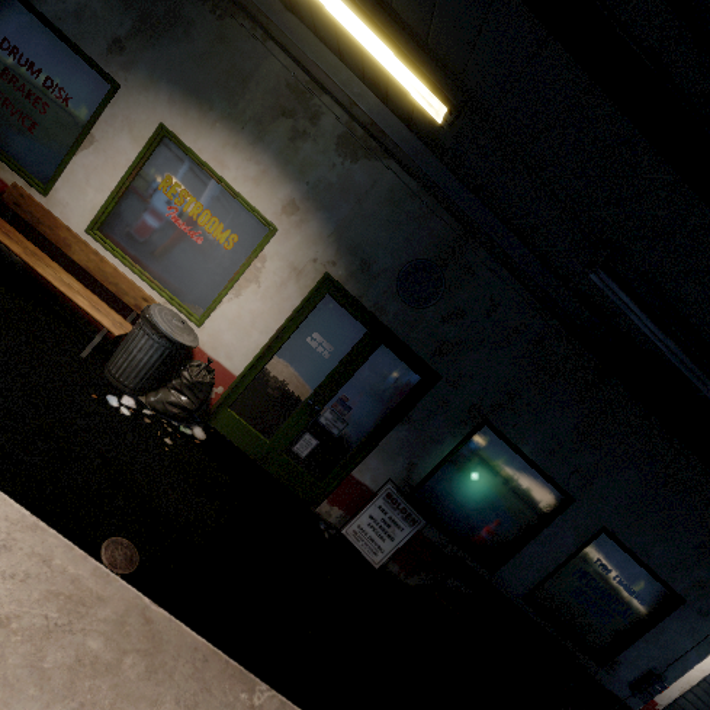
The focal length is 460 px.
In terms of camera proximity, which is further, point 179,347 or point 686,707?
point 686,707

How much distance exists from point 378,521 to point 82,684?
386 centimetres

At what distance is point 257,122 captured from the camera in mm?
5549

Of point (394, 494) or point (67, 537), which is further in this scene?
point (394, 494)

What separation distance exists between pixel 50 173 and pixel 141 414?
10.2ft

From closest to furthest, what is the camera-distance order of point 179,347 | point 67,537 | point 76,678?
point 76,678 < point 67,537 < point 179,347

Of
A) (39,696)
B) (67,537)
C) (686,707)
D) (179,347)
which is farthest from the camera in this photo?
(686,707)

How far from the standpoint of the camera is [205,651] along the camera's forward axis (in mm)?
3148

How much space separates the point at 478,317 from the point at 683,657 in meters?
5.93

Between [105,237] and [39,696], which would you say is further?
[105,237]

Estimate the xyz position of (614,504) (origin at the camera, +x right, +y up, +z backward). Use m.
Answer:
(3.52, -2.03, -6.05)

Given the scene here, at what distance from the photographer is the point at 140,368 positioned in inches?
211

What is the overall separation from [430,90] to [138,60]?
3.72 meters

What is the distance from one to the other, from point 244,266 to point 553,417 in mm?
4339

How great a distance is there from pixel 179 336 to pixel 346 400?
217cm

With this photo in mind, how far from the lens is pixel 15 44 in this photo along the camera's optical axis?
221 inches

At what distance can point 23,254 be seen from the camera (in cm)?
535

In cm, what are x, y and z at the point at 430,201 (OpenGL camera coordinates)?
(89, 178, -558)

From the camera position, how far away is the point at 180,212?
5797 mm

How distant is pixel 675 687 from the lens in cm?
744

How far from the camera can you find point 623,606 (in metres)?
6.33

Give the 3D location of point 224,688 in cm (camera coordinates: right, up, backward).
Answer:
(-89, -227, -301)

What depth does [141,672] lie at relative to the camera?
273 cm
